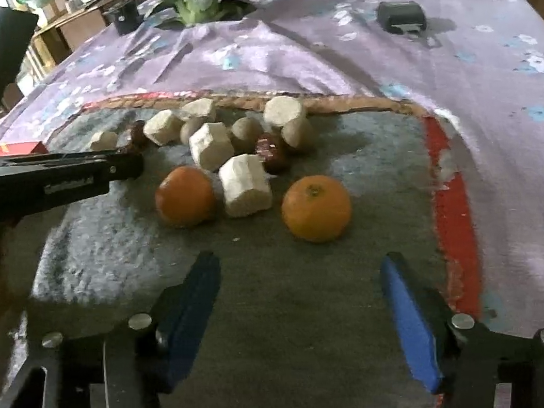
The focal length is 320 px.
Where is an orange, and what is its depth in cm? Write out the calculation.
Pixel: (317, 208)
Edge pixels: (281, 213), (352, 205)
Size in the image = sqrt((352 - 281)^2 + (213 - 205)^2) = 71 px
Physical size: about 3.4 cm
Depth = focal length * physical size / size in the image = 320 * 3.4 / 71 = 15.3 cm
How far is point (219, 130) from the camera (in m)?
0.200
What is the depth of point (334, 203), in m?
0.145
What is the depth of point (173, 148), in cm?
22.9
